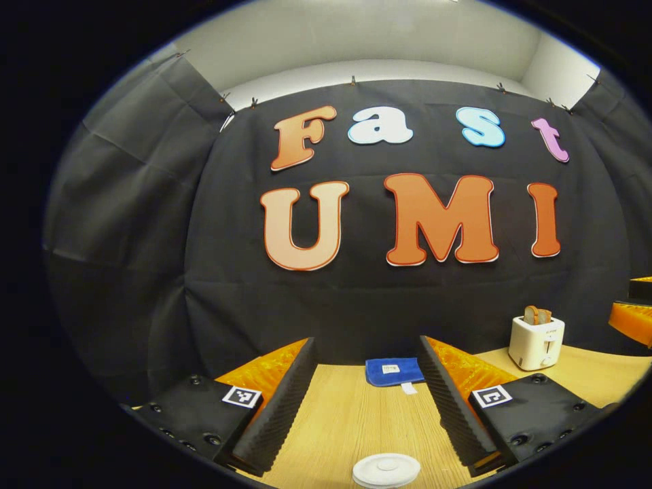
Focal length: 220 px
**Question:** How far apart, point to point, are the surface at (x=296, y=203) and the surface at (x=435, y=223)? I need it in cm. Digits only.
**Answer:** 45.7

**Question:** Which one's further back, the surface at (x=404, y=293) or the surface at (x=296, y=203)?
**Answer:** surface at (x=296, y=203)

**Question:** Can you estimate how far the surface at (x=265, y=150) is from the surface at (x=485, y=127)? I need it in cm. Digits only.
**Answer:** 89.5

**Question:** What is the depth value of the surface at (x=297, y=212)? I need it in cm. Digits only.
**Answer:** 71.6

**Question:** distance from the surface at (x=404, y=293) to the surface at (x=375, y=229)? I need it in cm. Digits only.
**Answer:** 24.6

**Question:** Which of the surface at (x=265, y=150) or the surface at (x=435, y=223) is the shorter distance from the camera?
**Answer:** surface at (x=435, y=223)

